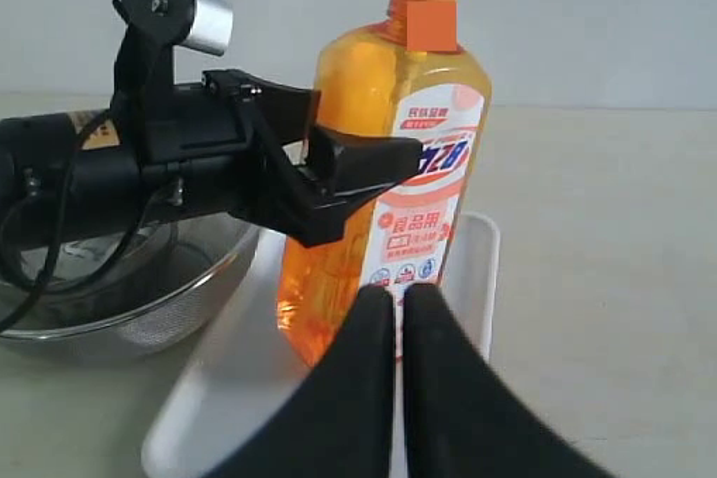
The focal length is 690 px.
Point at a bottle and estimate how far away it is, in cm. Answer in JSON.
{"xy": [399, 76], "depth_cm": 32.6}
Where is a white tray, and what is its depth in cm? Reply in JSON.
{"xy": [242, 371], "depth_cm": 46.9}
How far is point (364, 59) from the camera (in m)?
0.327
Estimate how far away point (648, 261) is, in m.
0.531
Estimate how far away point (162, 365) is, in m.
0.483
